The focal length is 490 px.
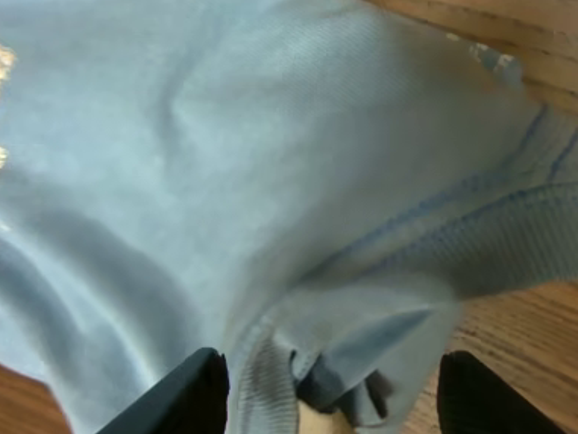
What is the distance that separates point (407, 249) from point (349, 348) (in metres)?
0.03

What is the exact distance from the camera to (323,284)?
0.15m

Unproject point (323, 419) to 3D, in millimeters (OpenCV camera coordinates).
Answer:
(11, 60, 149)

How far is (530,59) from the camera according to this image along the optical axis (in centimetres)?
13.2

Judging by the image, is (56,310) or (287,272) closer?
(287,272)

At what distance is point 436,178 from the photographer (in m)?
0.14

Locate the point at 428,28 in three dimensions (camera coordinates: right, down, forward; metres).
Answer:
(0.042, -0.056, 0.140)

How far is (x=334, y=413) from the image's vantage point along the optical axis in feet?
0.49

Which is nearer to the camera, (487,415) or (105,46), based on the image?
(487,415)

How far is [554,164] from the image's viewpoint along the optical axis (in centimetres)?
13.1

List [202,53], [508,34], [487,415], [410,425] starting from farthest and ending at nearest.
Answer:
1. [410,425]
2. [202,53]
3. [508,34]
4. [487,415]

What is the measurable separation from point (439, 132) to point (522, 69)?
3.0 centimetres

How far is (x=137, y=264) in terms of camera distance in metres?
0.18

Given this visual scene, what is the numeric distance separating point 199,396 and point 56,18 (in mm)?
138

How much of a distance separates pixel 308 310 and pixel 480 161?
6.7 centimetres

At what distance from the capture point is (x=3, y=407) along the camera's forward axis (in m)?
0.27

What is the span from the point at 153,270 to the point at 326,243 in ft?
0.21

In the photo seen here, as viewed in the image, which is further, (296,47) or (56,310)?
(56,310)

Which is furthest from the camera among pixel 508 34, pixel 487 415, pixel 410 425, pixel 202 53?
pixel 410 425

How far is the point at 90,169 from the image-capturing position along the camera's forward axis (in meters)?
0.18

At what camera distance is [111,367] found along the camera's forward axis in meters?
0.19

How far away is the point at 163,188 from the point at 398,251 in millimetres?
82

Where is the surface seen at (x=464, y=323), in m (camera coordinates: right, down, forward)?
(0.058, 0.035, 0.159)
